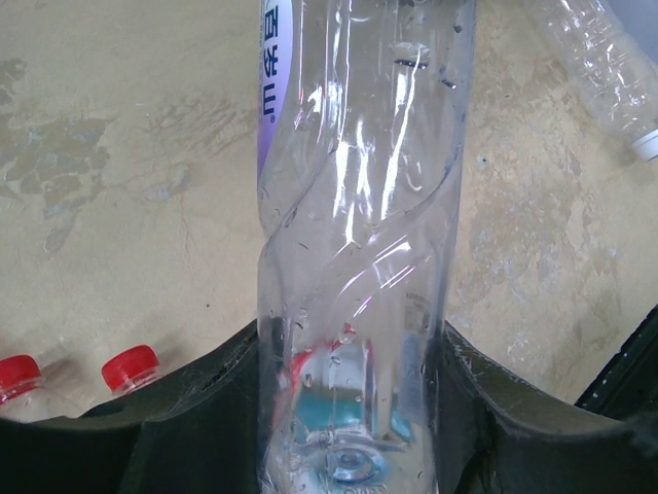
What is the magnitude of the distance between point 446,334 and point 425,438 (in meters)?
0.027

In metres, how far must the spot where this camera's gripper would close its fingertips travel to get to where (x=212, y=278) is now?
0.232

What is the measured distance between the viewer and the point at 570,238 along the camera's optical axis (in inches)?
15.26

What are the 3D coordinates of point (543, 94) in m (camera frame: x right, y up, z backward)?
(0.217, 0.155, -0.427)

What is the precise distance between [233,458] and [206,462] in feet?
0.054

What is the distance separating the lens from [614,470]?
0.037 metres

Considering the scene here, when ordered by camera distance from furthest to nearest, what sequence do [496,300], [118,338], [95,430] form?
1. [496,300]
2. [118,338]
3. [95,430]

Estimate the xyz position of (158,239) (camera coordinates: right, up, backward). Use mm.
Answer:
(-132, 6, -363)

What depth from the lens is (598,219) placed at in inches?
15.55

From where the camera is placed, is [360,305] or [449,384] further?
[360,305]

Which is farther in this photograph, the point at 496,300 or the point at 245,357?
the point at 496,300

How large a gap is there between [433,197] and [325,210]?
0.031 metres

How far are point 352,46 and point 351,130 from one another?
2.2 cm

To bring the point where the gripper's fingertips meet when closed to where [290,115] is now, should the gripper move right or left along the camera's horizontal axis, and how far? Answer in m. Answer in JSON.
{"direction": "left", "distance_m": 0.019}

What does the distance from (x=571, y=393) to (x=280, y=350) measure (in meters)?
0.326

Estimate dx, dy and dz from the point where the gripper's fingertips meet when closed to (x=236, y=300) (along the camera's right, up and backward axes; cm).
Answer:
(-7.9, -1.6, -20.6)

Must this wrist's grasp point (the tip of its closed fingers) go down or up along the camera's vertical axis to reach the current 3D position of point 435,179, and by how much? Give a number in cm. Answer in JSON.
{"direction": "up", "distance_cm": 4.5}

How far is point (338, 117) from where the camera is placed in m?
0.122

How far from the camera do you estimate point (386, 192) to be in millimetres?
121

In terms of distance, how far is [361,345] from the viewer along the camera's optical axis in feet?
0.389

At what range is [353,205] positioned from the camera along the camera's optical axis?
0.122m

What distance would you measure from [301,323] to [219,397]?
41 mm

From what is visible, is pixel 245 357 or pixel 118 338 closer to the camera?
pixel 245 357

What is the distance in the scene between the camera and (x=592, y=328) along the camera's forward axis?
1.203ft

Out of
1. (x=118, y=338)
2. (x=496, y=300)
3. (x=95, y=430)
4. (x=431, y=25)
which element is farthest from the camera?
(x=496, y=300)

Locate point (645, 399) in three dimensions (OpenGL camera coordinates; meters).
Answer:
(0.265, -0.128, -0.342)

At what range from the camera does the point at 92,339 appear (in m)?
0.340
